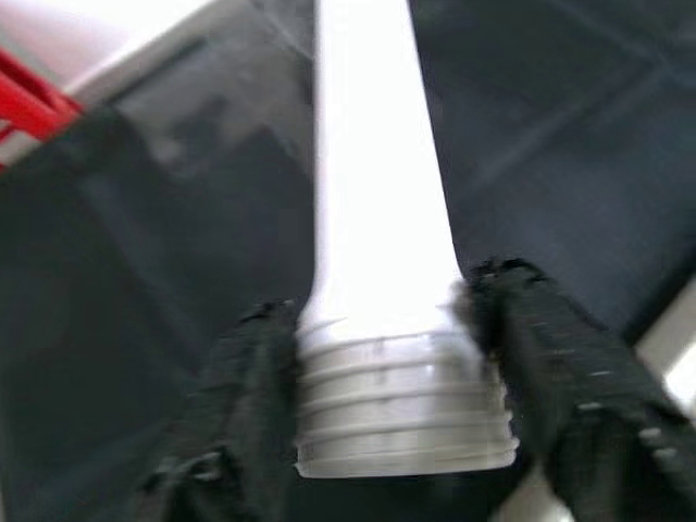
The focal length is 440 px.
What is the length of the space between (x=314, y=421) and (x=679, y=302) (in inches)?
3.81

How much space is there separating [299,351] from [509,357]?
4.0cm

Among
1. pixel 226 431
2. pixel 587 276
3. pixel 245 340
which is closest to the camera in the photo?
pixel 226 431

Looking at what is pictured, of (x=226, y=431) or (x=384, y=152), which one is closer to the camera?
(x=226, y=431)

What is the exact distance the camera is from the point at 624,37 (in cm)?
14.2

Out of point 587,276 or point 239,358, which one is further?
point 587,276

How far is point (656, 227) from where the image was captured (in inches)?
4.70

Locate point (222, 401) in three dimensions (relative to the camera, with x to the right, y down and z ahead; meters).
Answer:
(-0.019, 0.022, 0.067)

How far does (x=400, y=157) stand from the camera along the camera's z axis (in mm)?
107

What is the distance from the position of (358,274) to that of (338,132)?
4.1cm

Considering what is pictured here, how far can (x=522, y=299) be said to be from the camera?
3.19 inches

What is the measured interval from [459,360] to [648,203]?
81 mm

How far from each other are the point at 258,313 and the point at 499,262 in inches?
2.14

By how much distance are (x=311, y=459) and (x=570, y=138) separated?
0.12 metres

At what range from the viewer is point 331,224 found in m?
0.10

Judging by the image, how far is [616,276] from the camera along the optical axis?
0.379ft

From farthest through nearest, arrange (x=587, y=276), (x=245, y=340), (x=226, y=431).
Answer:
1. (x=587, y=276)
2. (x=245, y=340)
3. (x=226, y=431)

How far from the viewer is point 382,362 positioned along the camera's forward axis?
0.270 ft

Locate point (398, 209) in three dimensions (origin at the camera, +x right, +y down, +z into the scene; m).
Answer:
(0.011, -0.011, 0.099)

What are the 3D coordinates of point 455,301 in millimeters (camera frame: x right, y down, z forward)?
(21, 9, 87)

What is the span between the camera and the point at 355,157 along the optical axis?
0.11 m

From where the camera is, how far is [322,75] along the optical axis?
0.12 metres

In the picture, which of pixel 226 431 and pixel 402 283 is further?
pixel 402 283
